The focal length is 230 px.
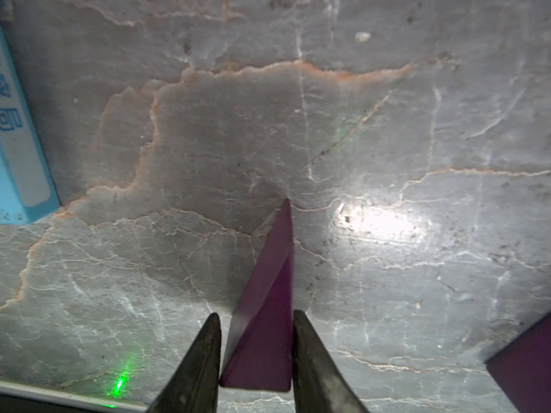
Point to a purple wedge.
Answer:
(268, 286)

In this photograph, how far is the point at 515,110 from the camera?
2.99 inches

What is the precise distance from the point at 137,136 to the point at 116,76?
19mm

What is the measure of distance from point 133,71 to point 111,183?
4.0cm

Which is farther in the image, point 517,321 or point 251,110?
point 517,321

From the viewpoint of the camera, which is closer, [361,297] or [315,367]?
[315,367]

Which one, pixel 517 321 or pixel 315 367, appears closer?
pixel 315 367

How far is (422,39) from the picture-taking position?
68 mm

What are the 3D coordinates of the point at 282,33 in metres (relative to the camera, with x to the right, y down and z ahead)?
(0.002, -0.048, 0.067)

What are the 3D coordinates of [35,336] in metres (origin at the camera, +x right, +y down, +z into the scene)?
(-0.135, 0.069, 0.120)

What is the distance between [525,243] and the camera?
94 mm

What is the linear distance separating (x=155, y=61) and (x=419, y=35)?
0.261 feet

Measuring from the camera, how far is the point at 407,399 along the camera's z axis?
129mm

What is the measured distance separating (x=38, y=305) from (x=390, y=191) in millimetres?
174

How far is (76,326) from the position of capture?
0.116 m

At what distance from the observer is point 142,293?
0.347 ft

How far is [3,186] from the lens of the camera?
71mm

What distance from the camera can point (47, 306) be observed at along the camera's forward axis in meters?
0.110
